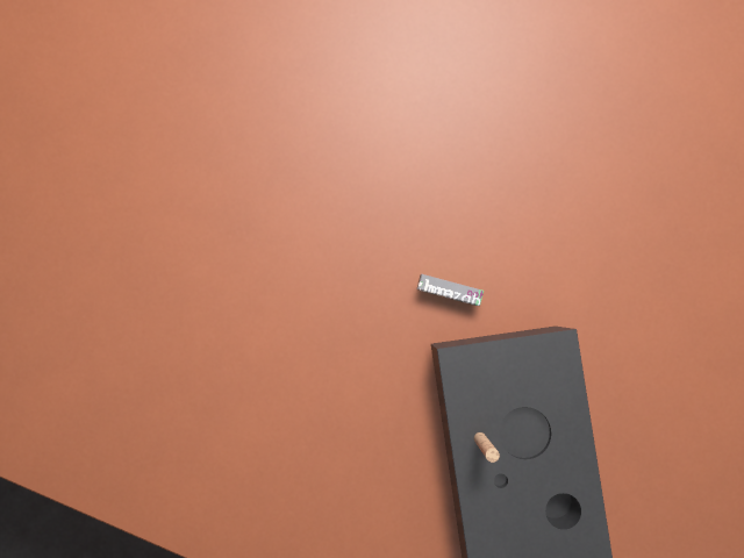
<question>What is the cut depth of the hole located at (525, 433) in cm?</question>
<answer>0.4 cm</answer>
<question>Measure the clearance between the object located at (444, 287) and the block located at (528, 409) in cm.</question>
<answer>2.6 cm</answer>
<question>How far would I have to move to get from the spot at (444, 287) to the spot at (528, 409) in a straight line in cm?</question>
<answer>11.4 cm</answer>
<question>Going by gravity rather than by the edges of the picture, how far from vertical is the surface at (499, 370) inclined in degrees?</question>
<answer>90°</answer>
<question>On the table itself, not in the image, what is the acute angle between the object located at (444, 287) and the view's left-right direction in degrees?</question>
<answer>15°</answer>
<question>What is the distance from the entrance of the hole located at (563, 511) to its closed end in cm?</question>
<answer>2.1 cm</answer>
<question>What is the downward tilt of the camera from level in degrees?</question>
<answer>88°</answer>
